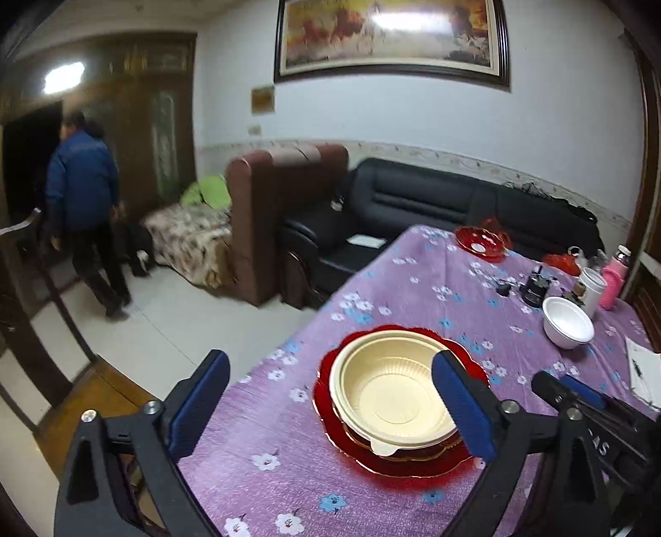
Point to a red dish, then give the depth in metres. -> (x=480, y=241), 0.69 meters
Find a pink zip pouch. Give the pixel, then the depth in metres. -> The camera can't see the pink zip pouch from here.
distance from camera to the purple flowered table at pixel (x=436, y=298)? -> Roughly 0.46 meters
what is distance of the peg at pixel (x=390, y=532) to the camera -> I don't see any peg in this image.
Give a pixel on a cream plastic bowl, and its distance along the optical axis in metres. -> (x=394, y=398), 0.26 meters
